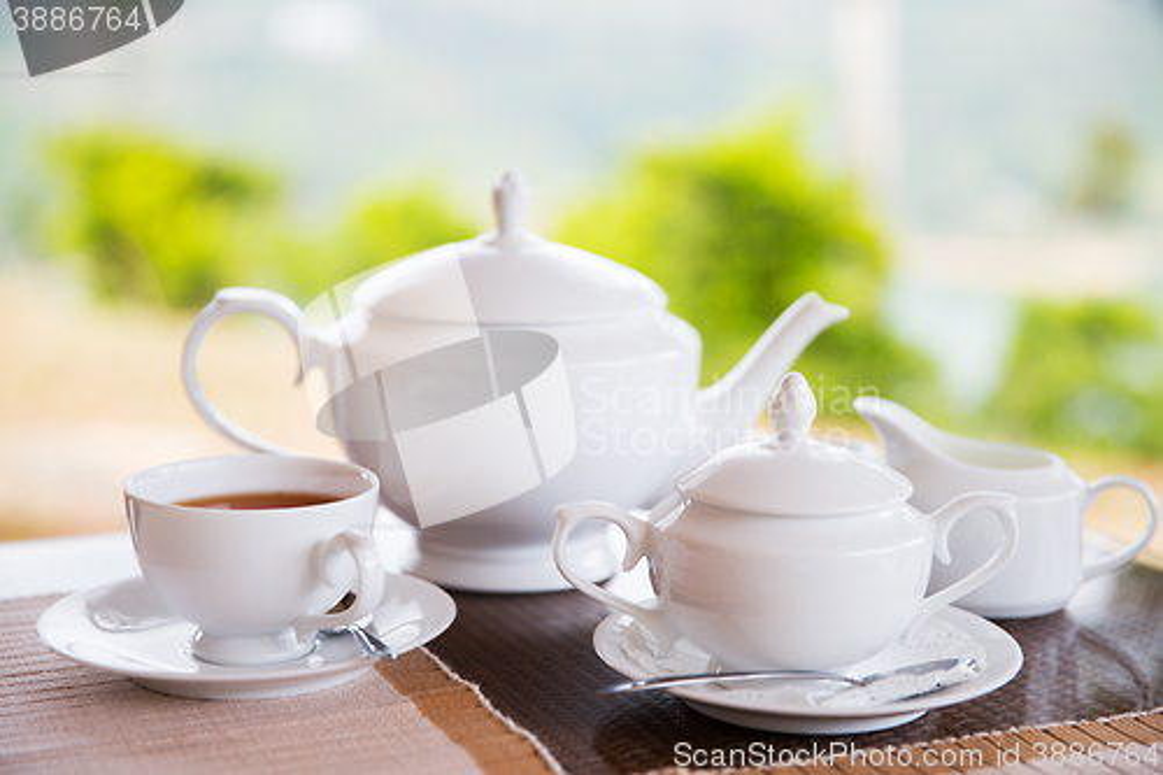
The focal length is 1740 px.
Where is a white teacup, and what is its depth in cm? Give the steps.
Pixel: (257, 552)
Edge pixels: (133, 536), (382, 569)
Apparent span = sqrt((382 - 133)^2 + (569 - 536)^2) = 251 px
Actual span ≈ 8.7 cm
Distance from the camera = focal length * actual span / apparent span = 1740 * 8.7 / 251 = 60.3 cm
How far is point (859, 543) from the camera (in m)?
0.578
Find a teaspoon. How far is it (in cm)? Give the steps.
Pixel: (780, 676)
Edge pixels: (598, 690), (971, 666)
Apparent span = sqrt((971 - 598)^2 + (690 - 666)^2) = 374 px
Actual span ≈ 12.4 cm
Distance from the camera = focal length * actual span / apparent span = 1740 * 12.4 / 374 = 57.7 cm
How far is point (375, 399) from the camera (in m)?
0.716
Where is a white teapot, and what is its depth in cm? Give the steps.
Pixel: (510, 392)
Edge pixels: (184, 378), (761, 401)
Apparent span = sqrt((761 - 184)^2 + (401 - 378)^2) = 577 px
Actual span ≈ 23.8 cm
Distance from the camera = focal length * actual span / apparent span = 1740 * 23.8 / 577 = 71.8 cm
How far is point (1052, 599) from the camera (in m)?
0.695
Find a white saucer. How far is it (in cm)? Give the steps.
Pixel: (822, 715)
Edge pixels: (608, 664), (1017, 669)
Apparent span = sqrt((1017 - 608)^2 + (669 - 664)^2) = 409 px
Actual span ≈ 13.7 cm
Distance from the camera = focal length * actual span / apparent span = 1740 * 13.7 / 409 = 58.3 cm
